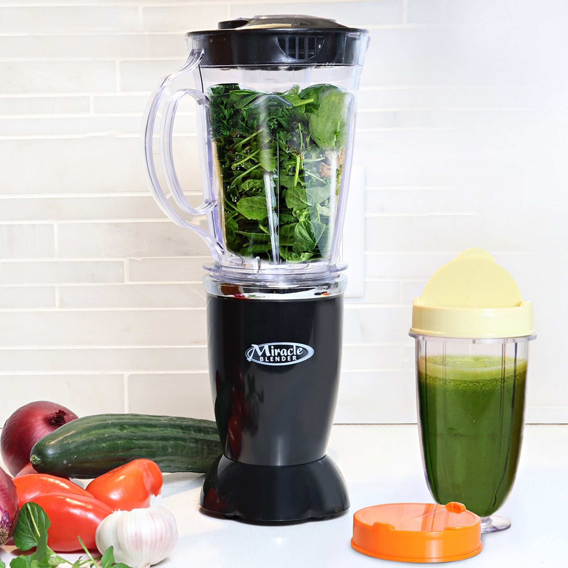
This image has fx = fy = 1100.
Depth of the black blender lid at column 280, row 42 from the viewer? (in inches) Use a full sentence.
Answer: Along the camera's viewing axis, the black blender lid at column 280, row 42 is 30.1 inches out.
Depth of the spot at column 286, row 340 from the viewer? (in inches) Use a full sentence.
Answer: Along the camera's viewing axis, the spot at column 286, row 340 is 31.1 inches out.
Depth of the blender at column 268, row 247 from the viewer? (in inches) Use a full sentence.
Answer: Along the camera's viewing axis, the blender at column 268, row 247 is 31.7 inches out.
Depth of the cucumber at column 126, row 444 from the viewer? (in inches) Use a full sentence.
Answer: Along the camera's viewing axis, the cucumber at column 126, row 444 is 34.0 inches out.
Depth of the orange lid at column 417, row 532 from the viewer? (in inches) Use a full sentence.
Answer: Along the camera's viewing axis, the orange lid at column 417, row 532 is 28.9 inches out.
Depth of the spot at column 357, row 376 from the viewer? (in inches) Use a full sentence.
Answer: Along the camera's viewing axis, the spot at column 357, row 376 is 41.5 inches out.
